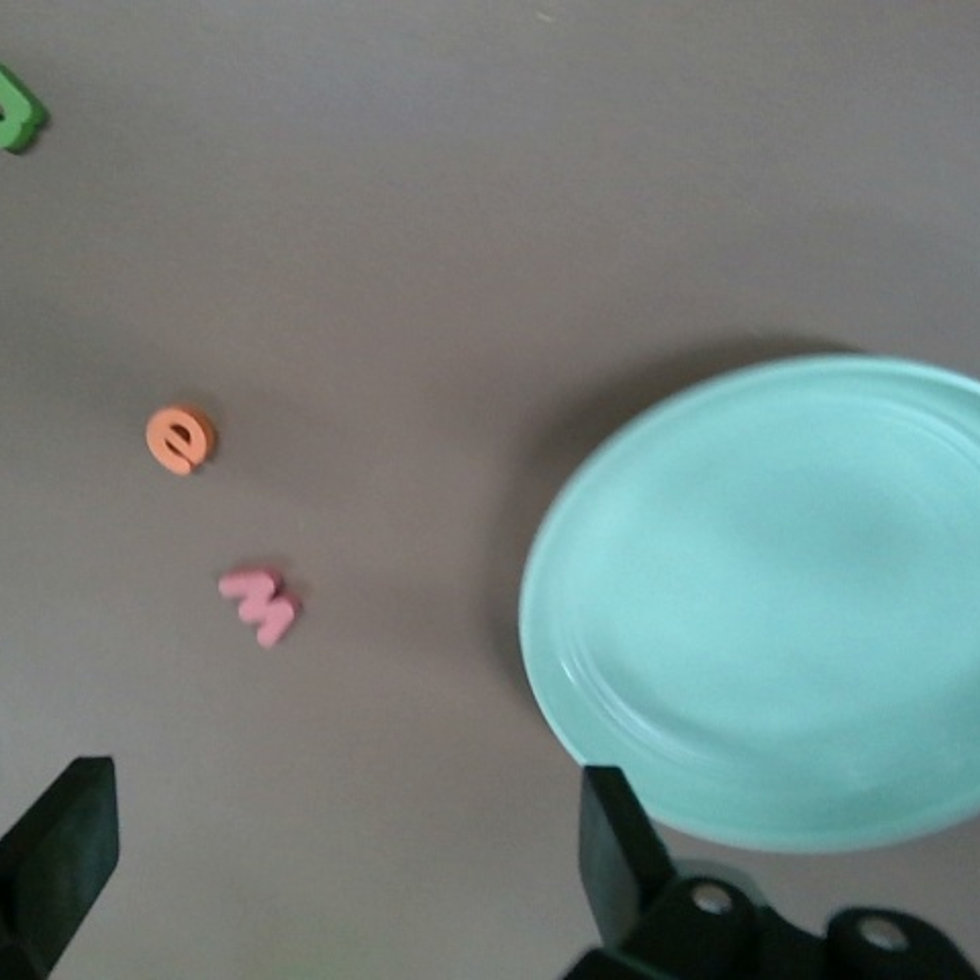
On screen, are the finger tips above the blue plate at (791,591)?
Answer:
No
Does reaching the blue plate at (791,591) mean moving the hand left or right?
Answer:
Right
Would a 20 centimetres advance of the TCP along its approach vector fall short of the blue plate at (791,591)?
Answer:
No
